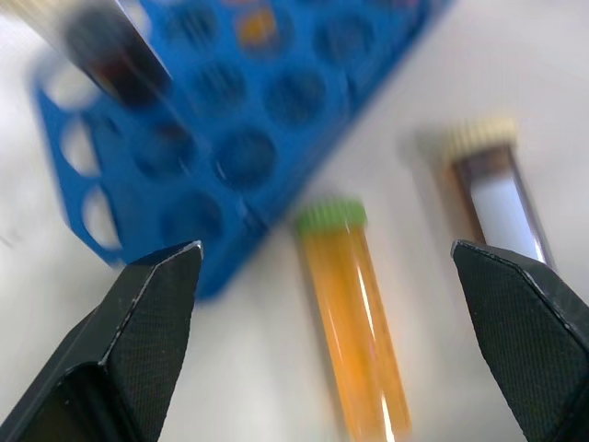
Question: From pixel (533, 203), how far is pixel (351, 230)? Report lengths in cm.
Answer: 7.9 centimetres

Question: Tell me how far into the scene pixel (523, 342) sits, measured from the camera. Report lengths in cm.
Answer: 7.1 centimetres

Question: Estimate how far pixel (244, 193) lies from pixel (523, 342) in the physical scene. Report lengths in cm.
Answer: 10.5 centimetres

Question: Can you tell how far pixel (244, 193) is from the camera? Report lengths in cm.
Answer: 14.5 centimetres

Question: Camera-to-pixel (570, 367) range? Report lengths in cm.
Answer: 6.0 centimetres

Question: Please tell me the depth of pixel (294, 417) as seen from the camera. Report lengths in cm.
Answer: 15.5 centimetres

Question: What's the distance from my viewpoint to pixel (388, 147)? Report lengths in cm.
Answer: 17.4 centimetres

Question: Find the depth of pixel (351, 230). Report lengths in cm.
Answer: 16.6 centimetres

